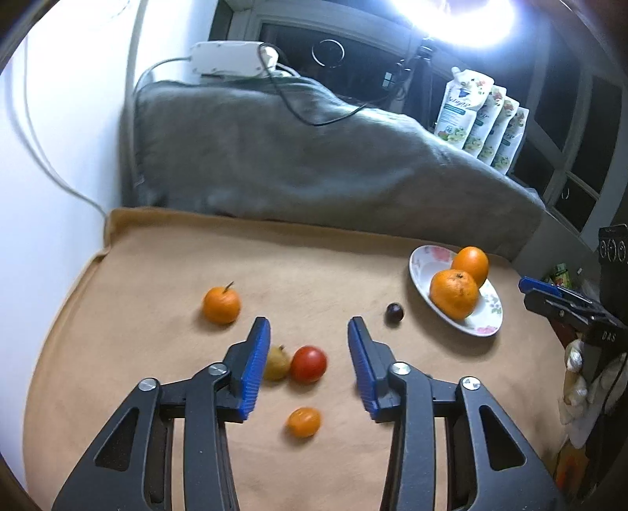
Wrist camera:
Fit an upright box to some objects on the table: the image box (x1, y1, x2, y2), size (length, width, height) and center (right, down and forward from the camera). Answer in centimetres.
1. red tomato: [290, 346, 327, 384], [2.9, 2.7, 2.1], [-0.6, 9.5, 19.1] cm
2. dark purple grape: [385, 303, 404, 324], [2.2, 1.5, 1.5], [9.2, 6.8, 26.3] cm

